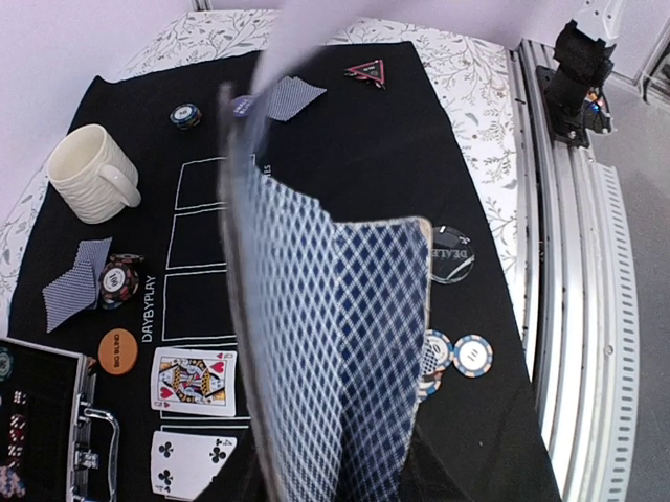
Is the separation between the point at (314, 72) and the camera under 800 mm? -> Yes
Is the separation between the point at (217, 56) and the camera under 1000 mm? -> Yes
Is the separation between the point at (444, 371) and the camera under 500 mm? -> Yes
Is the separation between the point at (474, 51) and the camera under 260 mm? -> No
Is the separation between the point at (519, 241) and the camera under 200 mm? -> No
